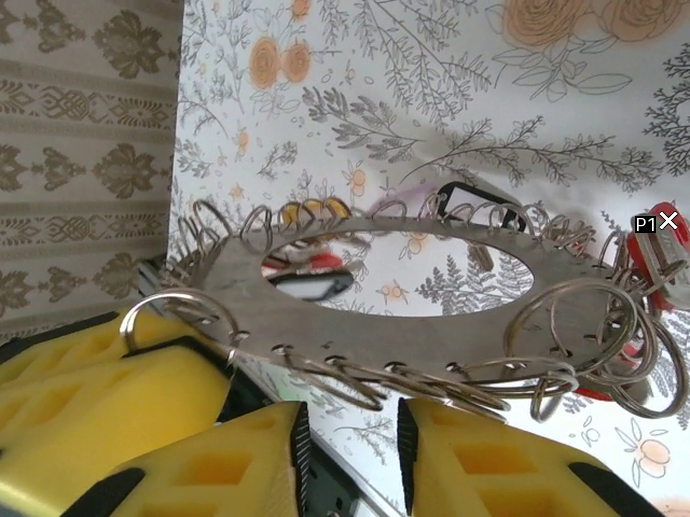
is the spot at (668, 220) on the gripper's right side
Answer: yes
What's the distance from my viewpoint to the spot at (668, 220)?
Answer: roughly 6.6in
